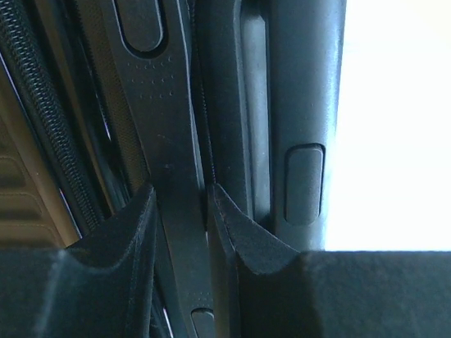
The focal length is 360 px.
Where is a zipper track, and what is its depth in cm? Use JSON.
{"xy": [42, 87], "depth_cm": 13.5}
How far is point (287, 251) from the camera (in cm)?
8.1
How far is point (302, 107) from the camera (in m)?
0.126
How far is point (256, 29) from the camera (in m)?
0.115
